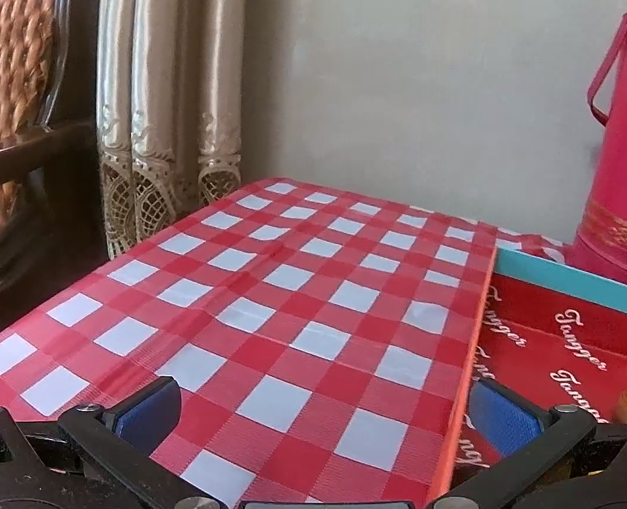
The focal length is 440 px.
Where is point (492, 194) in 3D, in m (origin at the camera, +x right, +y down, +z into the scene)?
(0.223, -0.077, 0.517)

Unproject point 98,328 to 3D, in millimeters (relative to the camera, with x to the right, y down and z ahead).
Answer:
(-143, 47, 265)

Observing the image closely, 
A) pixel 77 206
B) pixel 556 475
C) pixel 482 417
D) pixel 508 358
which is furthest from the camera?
pixel 77 206

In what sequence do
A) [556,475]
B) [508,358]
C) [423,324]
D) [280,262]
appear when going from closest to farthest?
[556,475]
[508,358]
[423,324]
[280,262]

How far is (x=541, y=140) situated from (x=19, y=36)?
0.807 meters

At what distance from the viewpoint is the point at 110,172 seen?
54.1 centimetres

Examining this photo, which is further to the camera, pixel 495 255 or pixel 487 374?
pixel 495 255

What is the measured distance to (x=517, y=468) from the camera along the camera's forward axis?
0.067 meters

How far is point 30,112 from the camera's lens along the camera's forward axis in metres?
0.558

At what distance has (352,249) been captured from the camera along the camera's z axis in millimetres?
401

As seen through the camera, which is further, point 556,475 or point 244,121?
point 244,121

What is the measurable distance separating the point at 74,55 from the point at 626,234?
2.446 feet

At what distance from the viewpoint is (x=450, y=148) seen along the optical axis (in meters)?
0.521

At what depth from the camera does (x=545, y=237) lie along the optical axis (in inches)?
18.30

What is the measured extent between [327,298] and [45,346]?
0.201 meters

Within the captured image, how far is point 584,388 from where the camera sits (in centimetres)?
24.1

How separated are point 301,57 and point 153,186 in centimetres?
25.9

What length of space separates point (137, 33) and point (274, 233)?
308 millimetres

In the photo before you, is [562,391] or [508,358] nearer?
[562,391]

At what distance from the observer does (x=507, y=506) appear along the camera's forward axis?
58 mm

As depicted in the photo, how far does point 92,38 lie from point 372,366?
0.621 metres

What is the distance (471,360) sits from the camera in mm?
179

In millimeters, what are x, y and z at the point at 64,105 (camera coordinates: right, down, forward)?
(-379, -229, 568)
